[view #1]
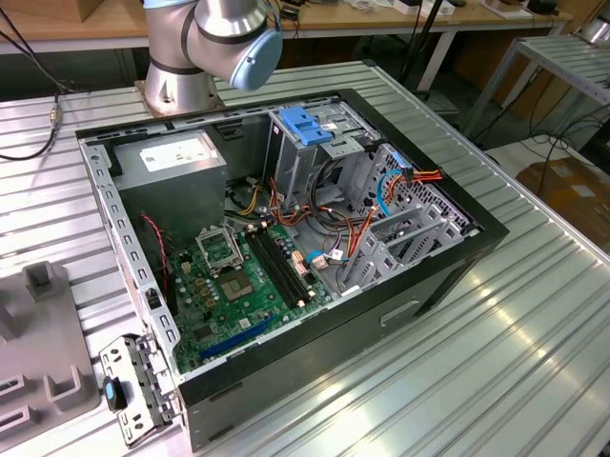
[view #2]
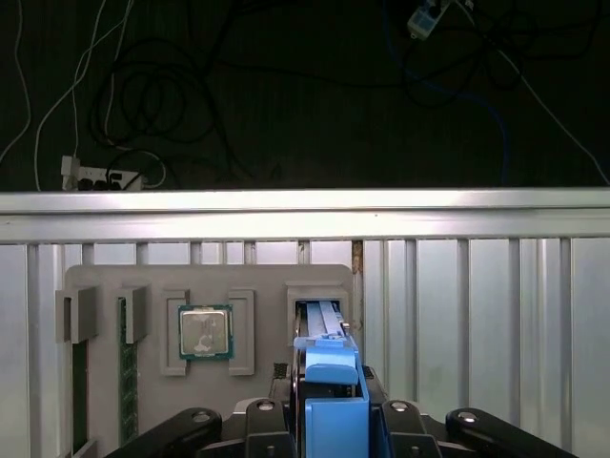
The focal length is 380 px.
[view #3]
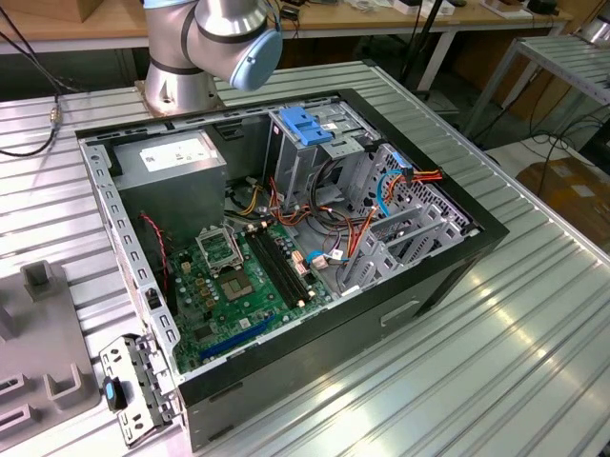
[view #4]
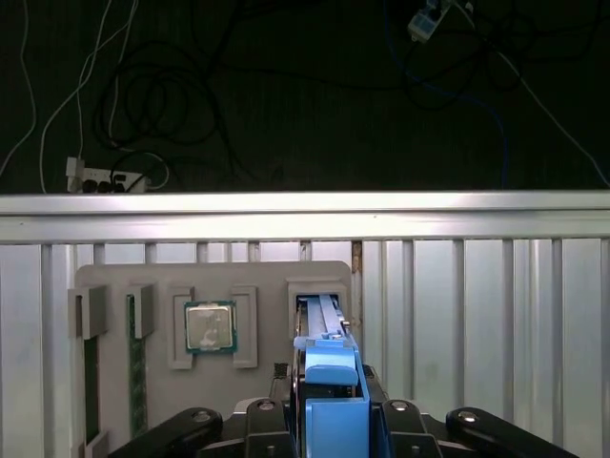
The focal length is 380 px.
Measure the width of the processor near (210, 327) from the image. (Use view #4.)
Close to 3.6 cm.
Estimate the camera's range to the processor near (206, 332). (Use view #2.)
Somewhere near 26.0 cm.
